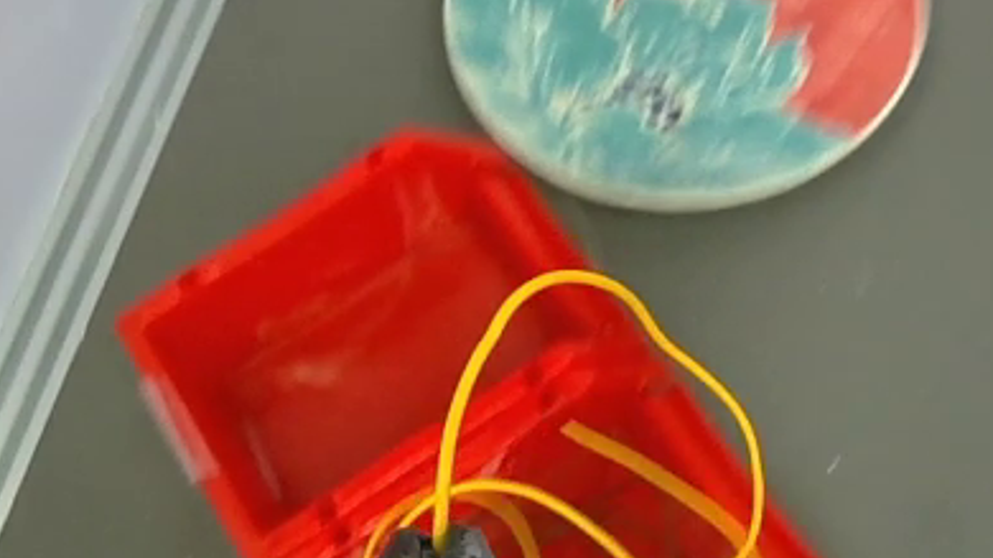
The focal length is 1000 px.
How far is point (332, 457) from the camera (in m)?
0.447
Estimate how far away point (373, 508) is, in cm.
35.8
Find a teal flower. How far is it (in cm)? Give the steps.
Location: (642, 98)
Edge pixels: (446, 19), (844, 147)
Size in the image = √((844 − 446)² + (147 − 19)²) = 418 px
Actual size ≈ 19.3 cm
Distance from the camera = focal length × actual size ÷ size in the image = 1000 × 19.3 ÷ 418 = 46.2 cm
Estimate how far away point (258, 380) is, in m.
0.460
